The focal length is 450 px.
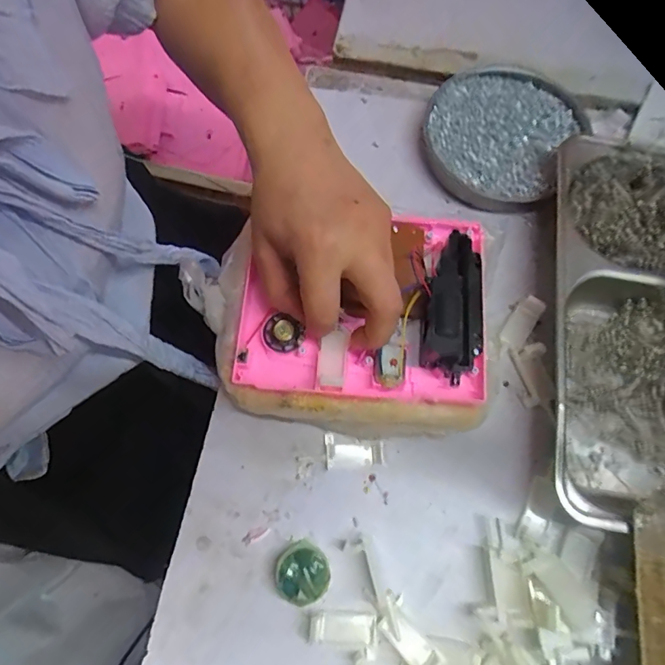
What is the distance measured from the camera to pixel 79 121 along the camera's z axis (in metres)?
0.26

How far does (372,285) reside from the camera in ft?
0.84

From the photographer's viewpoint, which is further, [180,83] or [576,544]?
[180,83]

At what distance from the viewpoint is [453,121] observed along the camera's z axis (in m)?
0.39

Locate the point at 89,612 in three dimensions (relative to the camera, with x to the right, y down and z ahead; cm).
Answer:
(-40.7, 46.8, 75.7)

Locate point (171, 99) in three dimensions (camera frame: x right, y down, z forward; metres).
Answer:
(-0.258, -0.372, 0.723)

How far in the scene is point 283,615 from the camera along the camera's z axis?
283mm

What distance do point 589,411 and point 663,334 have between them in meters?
0.08

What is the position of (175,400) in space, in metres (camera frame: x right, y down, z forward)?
(-0.133, 0.058, 0.384)

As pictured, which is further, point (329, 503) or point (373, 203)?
point (329, 503)

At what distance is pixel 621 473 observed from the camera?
0.30 m

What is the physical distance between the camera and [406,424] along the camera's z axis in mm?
294

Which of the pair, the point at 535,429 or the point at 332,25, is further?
the point at 332,25

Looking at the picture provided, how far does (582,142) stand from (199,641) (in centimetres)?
44.3

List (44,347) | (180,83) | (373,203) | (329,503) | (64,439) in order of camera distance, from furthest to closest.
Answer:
1. (180,83)
2. (64,439)
3. (329,503)
4. (373,203)
5. (44,347)

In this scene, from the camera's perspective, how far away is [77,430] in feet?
1.23

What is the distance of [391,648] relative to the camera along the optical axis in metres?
0.28

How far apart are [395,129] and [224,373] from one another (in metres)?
0.26

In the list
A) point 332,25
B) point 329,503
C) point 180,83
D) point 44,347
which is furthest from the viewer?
point 332,25

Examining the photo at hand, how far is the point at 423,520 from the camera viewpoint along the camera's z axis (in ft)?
0.99

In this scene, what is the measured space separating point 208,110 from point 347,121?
0.39m

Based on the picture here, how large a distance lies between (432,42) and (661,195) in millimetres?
239

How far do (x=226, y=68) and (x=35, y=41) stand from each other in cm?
10.4
